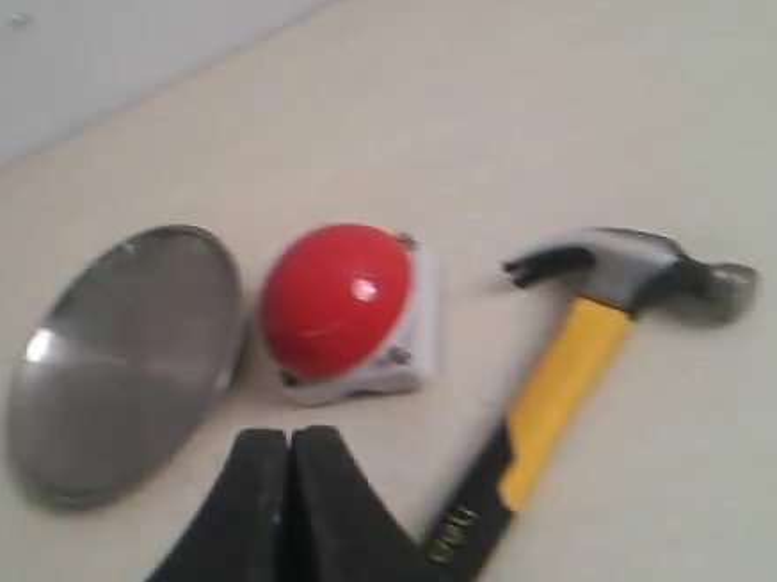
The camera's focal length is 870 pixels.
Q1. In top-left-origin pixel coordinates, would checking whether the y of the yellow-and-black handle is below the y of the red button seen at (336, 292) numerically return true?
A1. no

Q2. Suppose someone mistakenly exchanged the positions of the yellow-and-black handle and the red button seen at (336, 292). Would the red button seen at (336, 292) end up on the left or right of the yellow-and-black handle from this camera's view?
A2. right

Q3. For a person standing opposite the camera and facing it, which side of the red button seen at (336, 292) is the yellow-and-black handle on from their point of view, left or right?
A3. left

